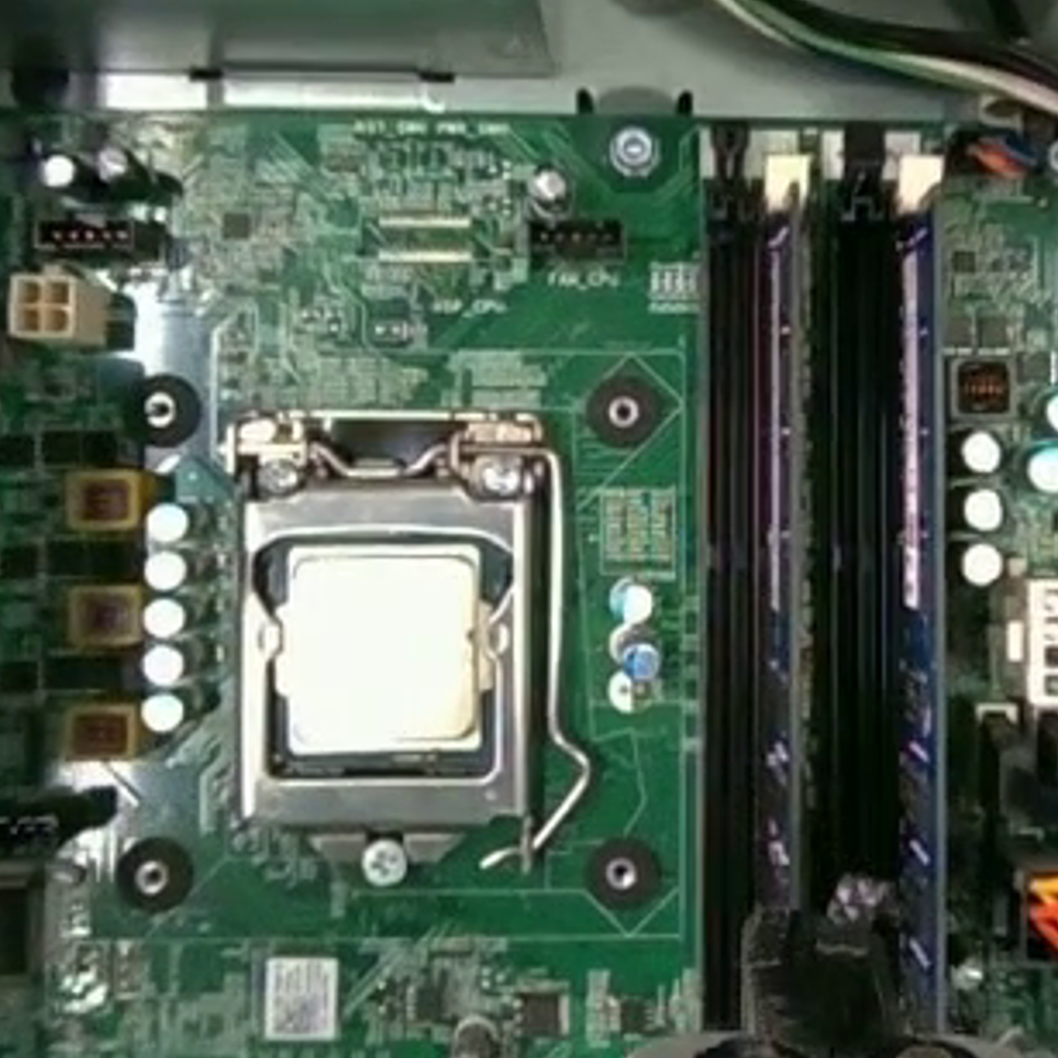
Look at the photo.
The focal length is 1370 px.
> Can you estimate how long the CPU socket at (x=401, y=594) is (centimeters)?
About 6.5 cm
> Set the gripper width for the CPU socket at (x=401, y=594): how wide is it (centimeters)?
About 4.6 cm
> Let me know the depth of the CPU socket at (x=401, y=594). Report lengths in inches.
About 8.5 in
